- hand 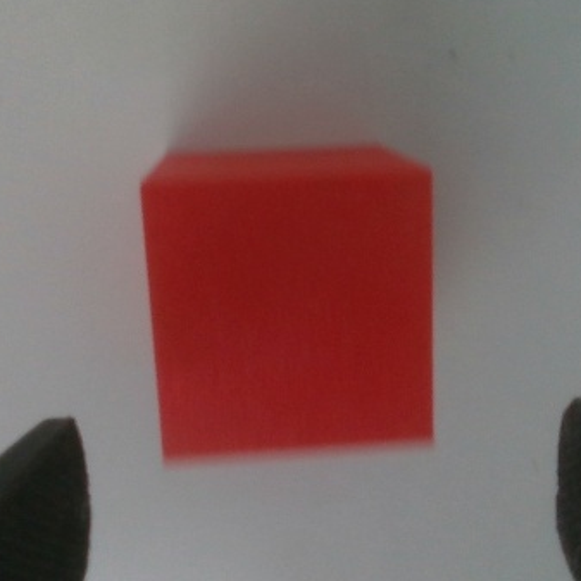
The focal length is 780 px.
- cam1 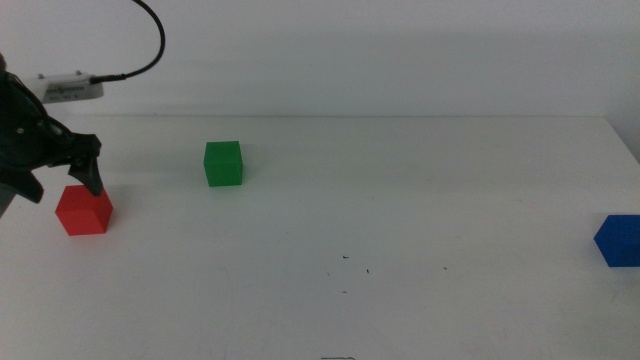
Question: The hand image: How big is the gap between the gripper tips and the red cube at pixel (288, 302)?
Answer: 2.9 cm from the fingertips.

